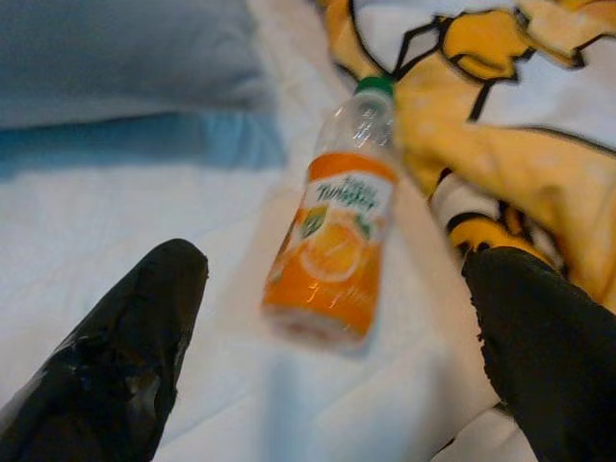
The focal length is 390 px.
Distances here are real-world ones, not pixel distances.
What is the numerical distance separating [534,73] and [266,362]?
238 mm

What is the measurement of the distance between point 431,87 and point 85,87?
0.20 meters

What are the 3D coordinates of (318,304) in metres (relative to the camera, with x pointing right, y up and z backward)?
(0.005, -0.035, -0.178)

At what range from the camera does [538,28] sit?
0.28 meters

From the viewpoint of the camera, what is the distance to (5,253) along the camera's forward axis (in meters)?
0.22

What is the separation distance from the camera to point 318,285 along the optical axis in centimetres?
18.1

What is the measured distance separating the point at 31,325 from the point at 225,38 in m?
0.18

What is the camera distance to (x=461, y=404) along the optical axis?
204mm

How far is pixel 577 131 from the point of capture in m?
0.21

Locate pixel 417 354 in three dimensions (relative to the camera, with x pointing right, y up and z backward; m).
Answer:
(0.060, -0.070, -0.215)

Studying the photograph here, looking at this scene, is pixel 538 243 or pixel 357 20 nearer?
pixel 538 243

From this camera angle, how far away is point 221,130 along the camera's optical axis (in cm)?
27.6

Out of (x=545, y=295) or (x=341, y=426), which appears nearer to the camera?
(x=545, y=295)

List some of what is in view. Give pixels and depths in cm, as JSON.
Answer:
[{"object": "small orange juice bottle", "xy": [336, 240], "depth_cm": 19.0}]

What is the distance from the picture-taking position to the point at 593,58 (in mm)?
256

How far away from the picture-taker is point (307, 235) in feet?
0.64

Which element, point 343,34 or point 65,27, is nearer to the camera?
point 65,27

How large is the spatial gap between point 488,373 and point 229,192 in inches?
7.71
